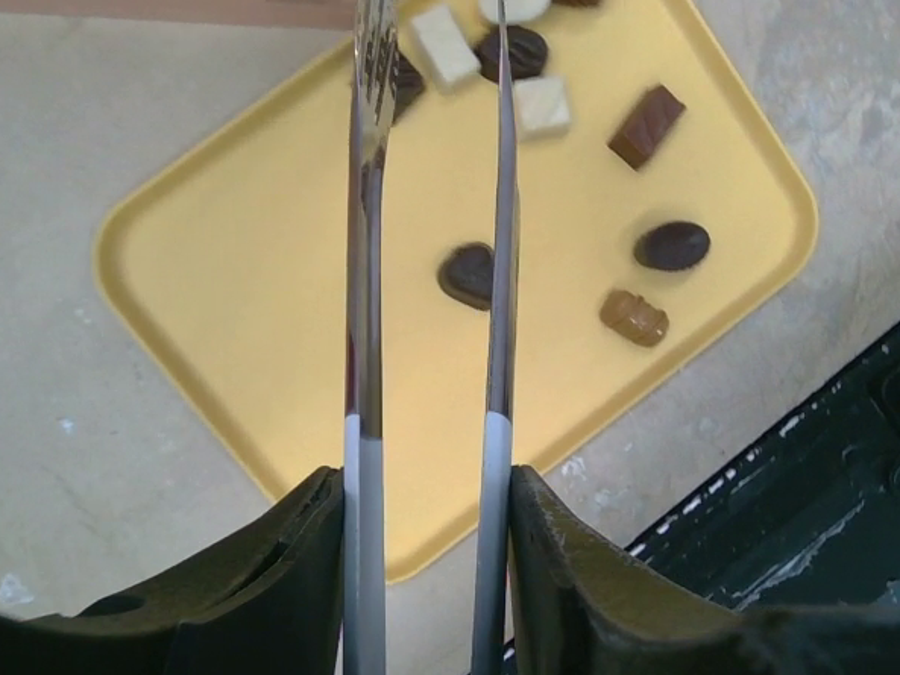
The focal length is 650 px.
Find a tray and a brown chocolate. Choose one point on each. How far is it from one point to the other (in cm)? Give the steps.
Tray: pixel (223, 238), depth ≈ 30.6 cm
Brown chocolate: pixel (465, 276), depth ≈ 30.6 cm
Offset in the image plane ≈ 11.5 cm
Depth offset = 30.6 - 30.6 = 0.0 cm
Straight-line distance = sqrt(offset in the image plane^2 + depth offset^2) = sqrt(11.5^2 + 0.0^2) = 11.5 cm
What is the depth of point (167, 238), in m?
0.303
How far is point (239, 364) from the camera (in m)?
0.312
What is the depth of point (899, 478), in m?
0.352
